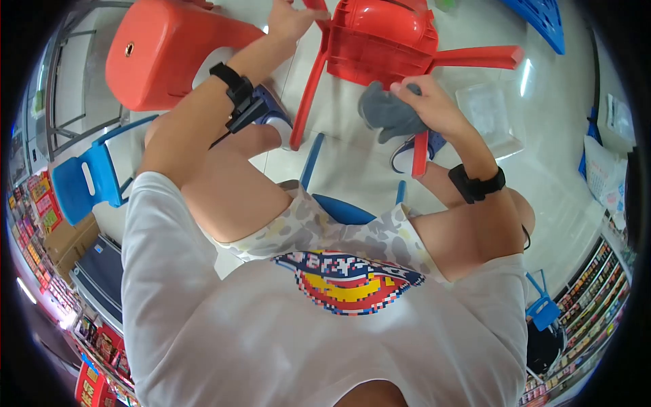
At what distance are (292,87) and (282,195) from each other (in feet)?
1.54

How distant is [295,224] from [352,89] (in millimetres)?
528

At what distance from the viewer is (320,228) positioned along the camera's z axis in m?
0.46

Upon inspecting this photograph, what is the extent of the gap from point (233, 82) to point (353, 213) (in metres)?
0.40

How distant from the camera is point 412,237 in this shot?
398 mm

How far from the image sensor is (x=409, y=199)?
2.783 feet

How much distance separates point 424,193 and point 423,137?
0.32 metres

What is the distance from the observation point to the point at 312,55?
2.004 ft

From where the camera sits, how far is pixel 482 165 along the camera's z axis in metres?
0.22

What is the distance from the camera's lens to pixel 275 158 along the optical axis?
2.610 feet

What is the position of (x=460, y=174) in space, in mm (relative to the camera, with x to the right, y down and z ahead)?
(229, -43, 293)

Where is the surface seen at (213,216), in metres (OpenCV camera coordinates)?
(-0.189, 0.029, 0.321)

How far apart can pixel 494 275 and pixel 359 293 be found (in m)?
0.22

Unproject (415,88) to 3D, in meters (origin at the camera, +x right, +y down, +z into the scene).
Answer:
(0.138, -0.169, 0.260)

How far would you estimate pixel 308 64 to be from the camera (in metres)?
0.63

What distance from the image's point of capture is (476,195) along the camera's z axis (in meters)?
0.26

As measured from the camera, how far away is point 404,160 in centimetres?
72.8

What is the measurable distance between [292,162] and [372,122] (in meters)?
0.49
